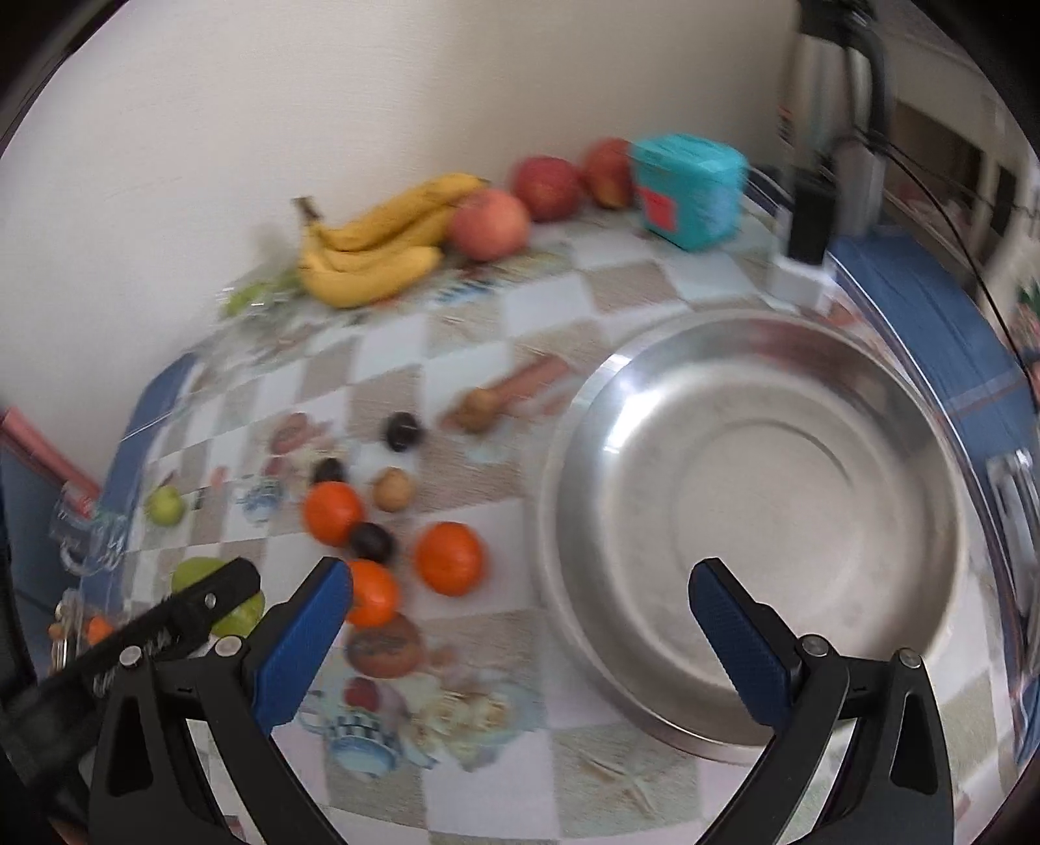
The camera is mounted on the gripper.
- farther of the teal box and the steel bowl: the teal box
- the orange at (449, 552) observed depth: 17.8 centimetres
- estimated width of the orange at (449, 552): 3.5 centimetres
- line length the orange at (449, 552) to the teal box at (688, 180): 30.0 centimetres
